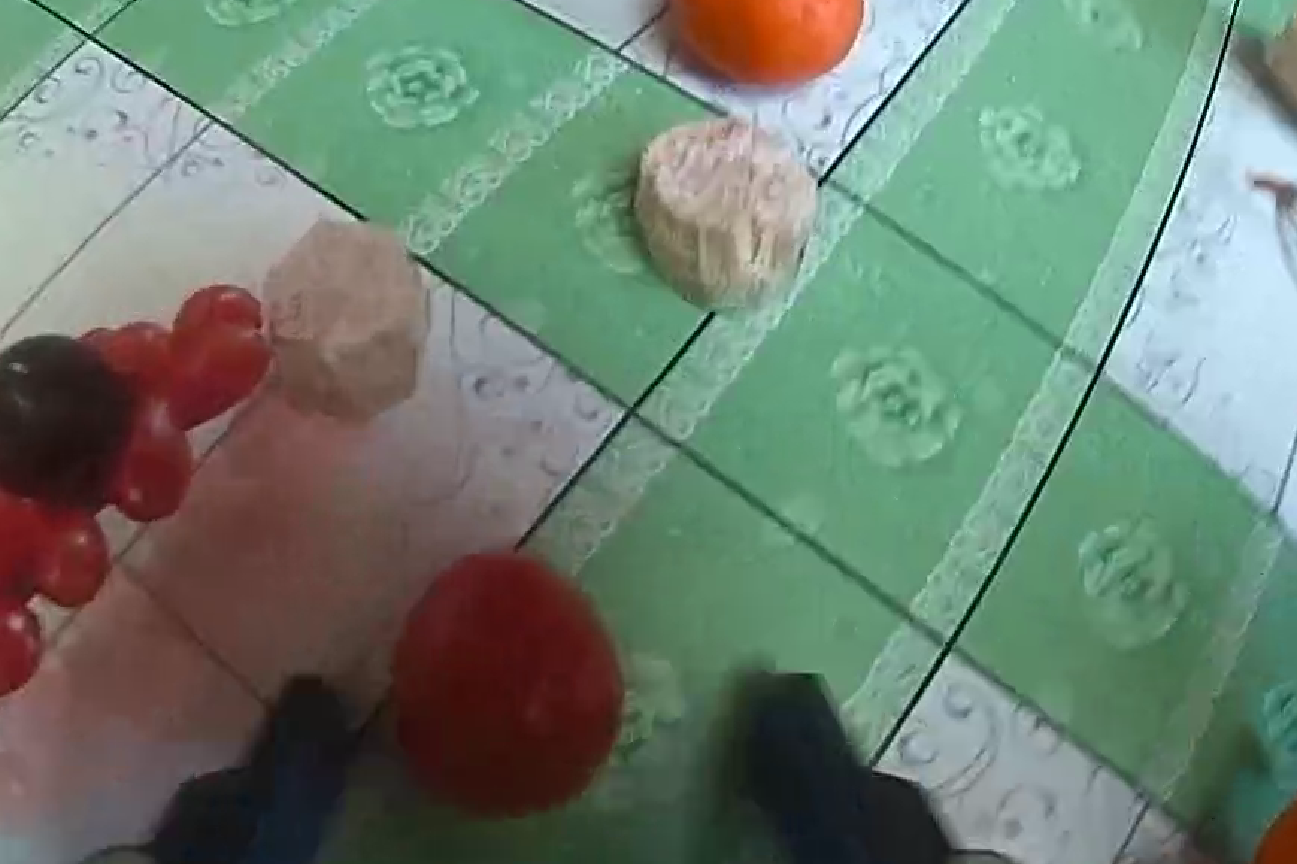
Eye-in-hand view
Would you say the red tomato near [506, 684] is wider than 0.012 m? Reply YES or NO. -> YES.
